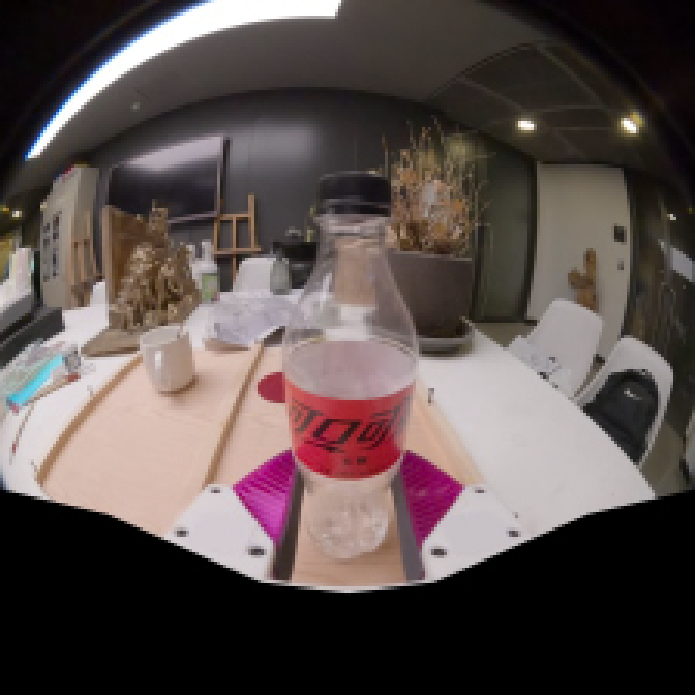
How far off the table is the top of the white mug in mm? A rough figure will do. It reaches 82 millimetres.
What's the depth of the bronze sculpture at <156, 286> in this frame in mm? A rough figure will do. Approximately 619 millimetres.
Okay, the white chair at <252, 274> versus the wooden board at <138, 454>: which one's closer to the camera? It looks like the wooden board is nearer.
